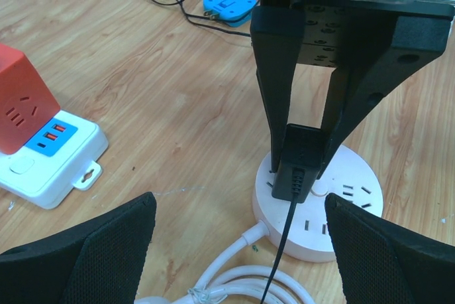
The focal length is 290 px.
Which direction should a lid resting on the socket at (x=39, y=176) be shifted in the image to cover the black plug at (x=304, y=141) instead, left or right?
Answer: right
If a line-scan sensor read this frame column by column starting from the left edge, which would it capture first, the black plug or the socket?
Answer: the socket
